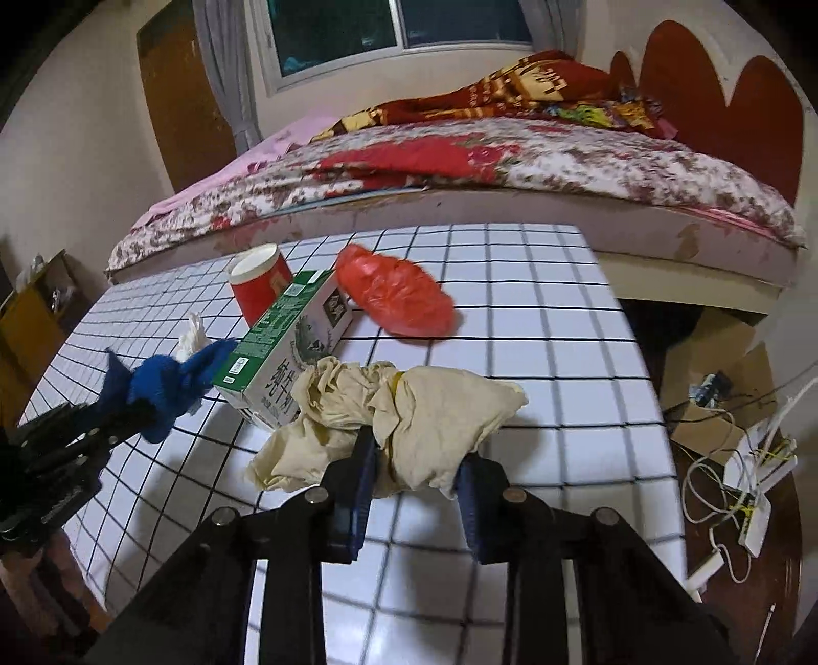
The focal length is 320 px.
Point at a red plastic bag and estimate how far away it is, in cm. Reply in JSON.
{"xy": [393, 289], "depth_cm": 22.0}
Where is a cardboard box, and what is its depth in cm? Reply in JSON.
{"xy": [308, 319], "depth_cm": 22.5}
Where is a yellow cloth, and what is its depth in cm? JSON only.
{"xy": [427, 416], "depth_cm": 10.8}
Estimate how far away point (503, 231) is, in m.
0.36
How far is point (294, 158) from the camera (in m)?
0.65
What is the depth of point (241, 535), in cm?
6.2
